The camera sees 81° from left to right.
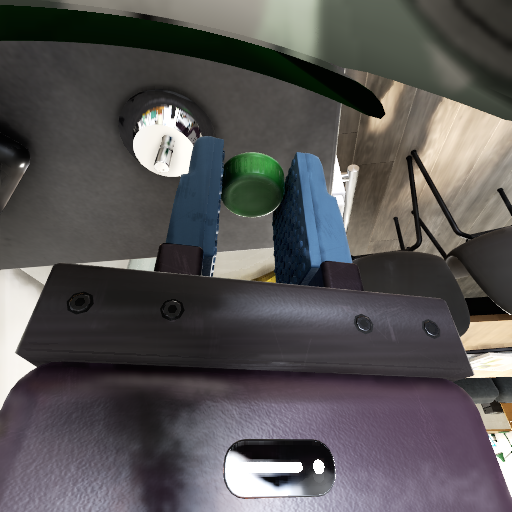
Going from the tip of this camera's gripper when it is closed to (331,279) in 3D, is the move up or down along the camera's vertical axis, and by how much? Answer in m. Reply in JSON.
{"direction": "down", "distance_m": 0.038}

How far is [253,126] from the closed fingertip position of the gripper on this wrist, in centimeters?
14.5

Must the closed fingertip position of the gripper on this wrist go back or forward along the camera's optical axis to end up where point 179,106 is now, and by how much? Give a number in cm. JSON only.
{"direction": "forward", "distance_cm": 9.9}

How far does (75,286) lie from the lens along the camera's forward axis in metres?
0.061

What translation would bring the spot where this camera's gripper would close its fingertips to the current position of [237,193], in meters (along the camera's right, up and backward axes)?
(-0.005, -0.006, 0.008)

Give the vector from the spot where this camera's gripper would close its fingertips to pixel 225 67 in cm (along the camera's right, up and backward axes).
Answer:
(-2.0, 10.2, -8.5)

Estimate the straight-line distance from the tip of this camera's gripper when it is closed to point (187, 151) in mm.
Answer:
139

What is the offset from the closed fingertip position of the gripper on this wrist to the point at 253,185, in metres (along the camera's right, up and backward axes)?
(0.001, -0.004, 0.012)

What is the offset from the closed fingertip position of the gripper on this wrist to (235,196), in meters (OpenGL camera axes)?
(-0.006, -0.007, 0.007)

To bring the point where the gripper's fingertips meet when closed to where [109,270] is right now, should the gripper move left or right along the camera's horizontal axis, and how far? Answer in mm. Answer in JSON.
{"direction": "left", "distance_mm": 30}

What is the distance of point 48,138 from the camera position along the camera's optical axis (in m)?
0.259

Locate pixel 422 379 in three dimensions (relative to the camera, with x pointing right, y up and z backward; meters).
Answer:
(0.037, -0.028, -0.067)

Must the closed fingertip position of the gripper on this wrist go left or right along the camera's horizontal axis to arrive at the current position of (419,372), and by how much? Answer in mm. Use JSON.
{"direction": "right", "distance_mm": 38}

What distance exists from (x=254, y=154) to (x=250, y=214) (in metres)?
0.025

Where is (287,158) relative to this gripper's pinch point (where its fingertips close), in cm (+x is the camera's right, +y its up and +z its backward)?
(3.1, 5.9, -15.0)

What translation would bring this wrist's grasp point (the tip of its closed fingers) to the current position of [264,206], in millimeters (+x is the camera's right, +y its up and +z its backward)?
(5, -10, 2)

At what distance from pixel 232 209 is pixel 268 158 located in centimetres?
2.5

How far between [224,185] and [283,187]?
23mm

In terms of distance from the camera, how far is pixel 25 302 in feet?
2.107

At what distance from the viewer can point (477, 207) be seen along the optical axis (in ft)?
5.455
